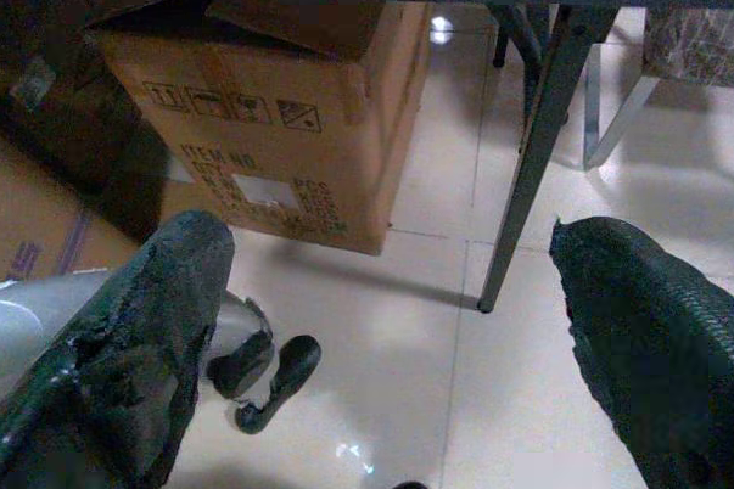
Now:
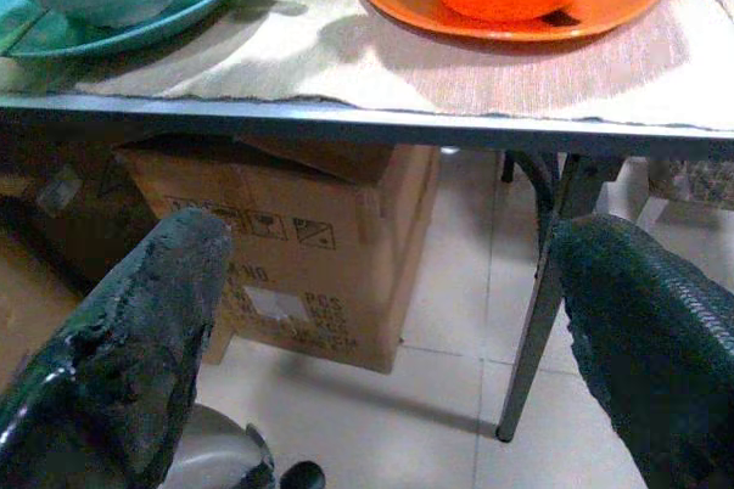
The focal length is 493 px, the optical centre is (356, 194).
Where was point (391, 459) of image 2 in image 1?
[380, 330]
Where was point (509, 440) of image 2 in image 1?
[489, 311]
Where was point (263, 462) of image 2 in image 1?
[262, 330]
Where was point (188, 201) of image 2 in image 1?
[167, 87]
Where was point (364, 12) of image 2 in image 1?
out of view
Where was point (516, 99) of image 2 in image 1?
out of view
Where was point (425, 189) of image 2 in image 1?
[413, 73]
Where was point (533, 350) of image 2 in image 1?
[515, 226]
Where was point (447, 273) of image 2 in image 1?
[435, 159]
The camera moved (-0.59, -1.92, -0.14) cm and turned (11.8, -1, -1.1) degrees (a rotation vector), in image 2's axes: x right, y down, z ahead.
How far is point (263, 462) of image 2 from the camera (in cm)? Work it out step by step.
Match in image 1: (262, 330)
Lens distortion: small
Without the rotation = (262, 330) rotated by (-11.8, 1, 1.1) degrees = (260, 445)
Parallax in y = 445 − 462 = -17 px
Pixels from centre = 445 − 194 = 251 px
Depth = (focal length × move down − pixels from centre × move ahead) / parallax = (493 × (-1.92) − 251 × (-0.14)) / (-17) = (-946.56 − (-35.14)) / (-17) = -911.42 / (-17) = 53.6 cm
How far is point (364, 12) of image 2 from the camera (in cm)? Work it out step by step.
Match in image 1: out of view, so can't triangulate
Depth by eye ≈ 35.0 cm
